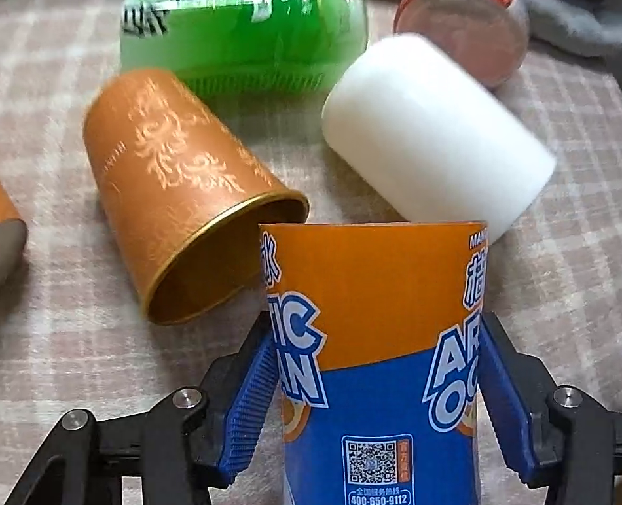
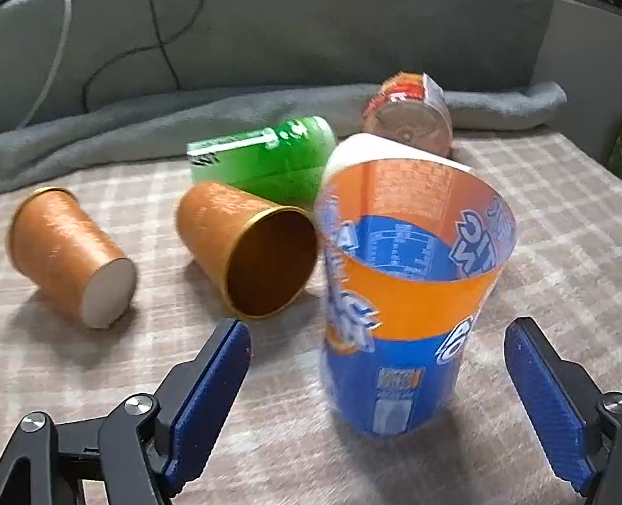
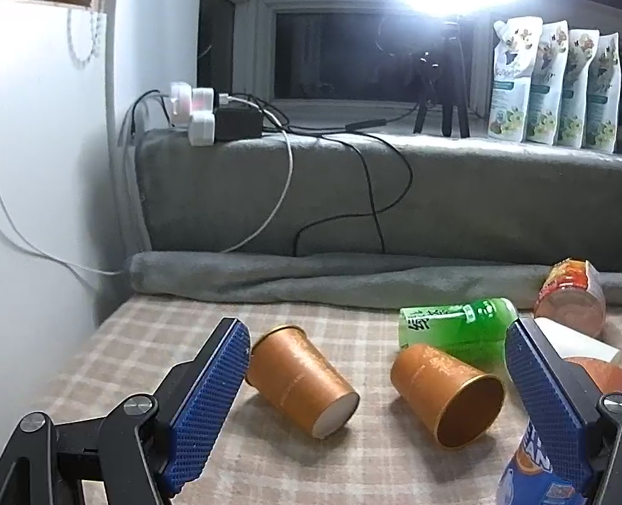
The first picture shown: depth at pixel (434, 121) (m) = 0.15
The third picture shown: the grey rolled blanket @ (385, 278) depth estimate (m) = 0.48
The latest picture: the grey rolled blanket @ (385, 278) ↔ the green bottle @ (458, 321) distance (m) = 0.13
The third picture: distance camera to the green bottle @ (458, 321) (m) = 0.36
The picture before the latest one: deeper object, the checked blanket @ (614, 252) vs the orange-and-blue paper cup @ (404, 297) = checked blanket
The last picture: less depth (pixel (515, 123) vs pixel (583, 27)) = pixel (515, 123)
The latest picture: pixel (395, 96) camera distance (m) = 1.16
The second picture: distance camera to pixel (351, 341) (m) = 0.14
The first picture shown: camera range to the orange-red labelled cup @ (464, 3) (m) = 0.18
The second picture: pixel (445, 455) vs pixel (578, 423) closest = pixel (578, 423)
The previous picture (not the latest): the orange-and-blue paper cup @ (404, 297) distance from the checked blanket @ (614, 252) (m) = 0.28
